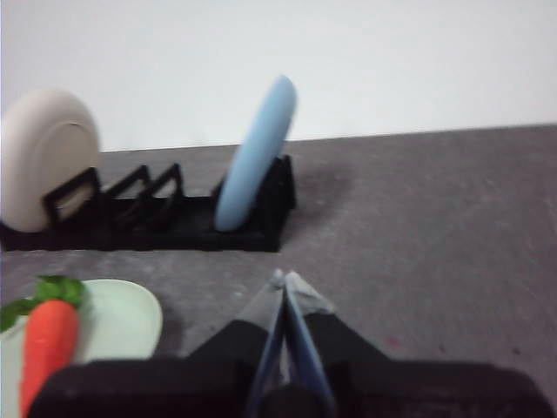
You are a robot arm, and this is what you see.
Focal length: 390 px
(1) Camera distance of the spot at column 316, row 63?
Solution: The spot at column 316, row 63 sits about 73.0 centimeters away.
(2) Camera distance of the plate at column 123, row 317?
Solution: The plate at column 123, row 317 sits about 38.7 centimeters away.
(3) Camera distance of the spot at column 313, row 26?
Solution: The spot at column 313, row 26 sits about 70.4 centimeters away.
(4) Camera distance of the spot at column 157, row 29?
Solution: The spot at column 157, row 29 sits about 75.5 centimeters away.
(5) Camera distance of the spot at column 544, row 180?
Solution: The spot at column 544, row 180 sits about 51.5 centimeters away.
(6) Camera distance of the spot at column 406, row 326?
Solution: The spot at column 406, row 326 sits about 33.1 centimeters away.
